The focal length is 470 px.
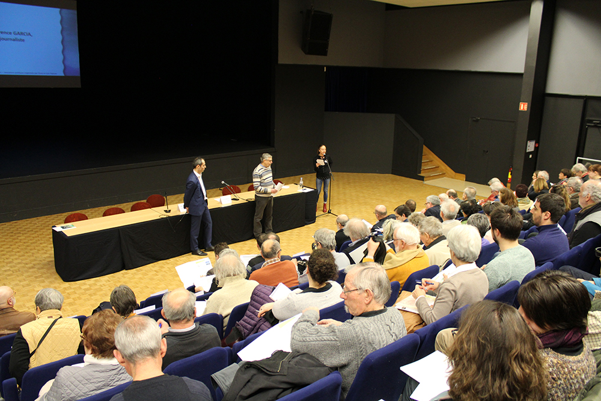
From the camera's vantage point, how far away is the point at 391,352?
2.24m

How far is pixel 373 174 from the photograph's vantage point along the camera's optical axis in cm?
1417

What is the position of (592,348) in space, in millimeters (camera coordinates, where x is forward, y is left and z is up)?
(2176, -1365, -695)

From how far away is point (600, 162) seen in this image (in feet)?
34.0

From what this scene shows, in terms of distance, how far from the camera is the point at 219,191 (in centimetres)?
1144

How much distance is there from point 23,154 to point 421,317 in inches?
412

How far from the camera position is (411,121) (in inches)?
574

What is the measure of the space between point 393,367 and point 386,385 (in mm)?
119

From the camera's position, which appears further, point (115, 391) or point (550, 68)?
point (550, 68)

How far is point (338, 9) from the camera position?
41.6 ft

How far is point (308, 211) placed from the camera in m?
9.23

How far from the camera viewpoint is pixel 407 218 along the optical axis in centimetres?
551

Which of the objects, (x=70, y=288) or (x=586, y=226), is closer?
(x=586, y=226)

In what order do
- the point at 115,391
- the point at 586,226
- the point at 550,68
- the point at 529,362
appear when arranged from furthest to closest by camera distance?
the point at 550,68 → the point at 586,226 → the point at 115,391 → the point at 529,362

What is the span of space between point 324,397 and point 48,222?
27.4 ft

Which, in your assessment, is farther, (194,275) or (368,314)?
(194,275)

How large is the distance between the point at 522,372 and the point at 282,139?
11572 mm

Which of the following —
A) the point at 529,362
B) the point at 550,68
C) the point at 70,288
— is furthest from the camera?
the point at 550,68

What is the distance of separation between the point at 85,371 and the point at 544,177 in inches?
313

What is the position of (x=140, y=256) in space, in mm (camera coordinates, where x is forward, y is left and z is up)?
(7098, 2444, -853)

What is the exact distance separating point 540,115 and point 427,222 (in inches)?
329

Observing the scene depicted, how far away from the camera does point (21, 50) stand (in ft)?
29.3

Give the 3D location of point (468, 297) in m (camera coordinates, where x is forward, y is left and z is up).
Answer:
(2.87, -1.03, -0.60)
